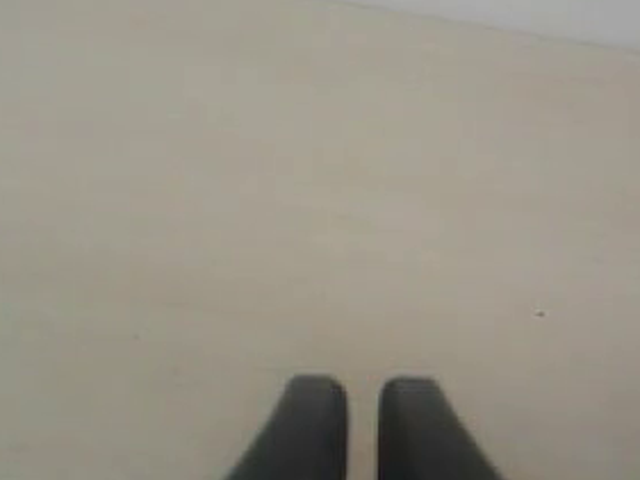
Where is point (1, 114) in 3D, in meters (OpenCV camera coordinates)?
(-0.138, -0.055, 0.496)

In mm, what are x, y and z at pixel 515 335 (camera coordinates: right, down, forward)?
(73, 36, 417)

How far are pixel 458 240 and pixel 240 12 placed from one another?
0.726 feet

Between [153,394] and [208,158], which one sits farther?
[208,158]

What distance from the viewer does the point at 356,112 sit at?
21.26 inches

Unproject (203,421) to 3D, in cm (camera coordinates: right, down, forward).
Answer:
(-3.7, 5.8, 36.3)

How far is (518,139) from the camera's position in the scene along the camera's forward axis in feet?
1.774

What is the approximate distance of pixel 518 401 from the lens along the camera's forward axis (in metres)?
0.388

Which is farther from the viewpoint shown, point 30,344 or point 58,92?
point 58,92

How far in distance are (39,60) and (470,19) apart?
24.4cm

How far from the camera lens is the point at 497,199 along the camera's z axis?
0.494 metres

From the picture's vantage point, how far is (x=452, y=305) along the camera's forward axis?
426mm

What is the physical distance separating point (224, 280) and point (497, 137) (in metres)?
0.182

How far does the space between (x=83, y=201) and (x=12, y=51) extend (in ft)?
0.429

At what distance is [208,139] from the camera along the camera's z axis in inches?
19.79

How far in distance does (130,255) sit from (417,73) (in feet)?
0.718

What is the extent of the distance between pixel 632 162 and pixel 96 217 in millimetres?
258

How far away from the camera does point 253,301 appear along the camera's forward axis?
0.414 meters

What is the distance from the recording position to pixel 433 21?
0.642 meters

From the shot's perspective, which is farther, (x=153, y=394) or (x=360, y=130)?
(x=360, y=130)

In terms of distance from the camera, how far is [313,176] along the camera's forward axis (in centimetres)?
48.9
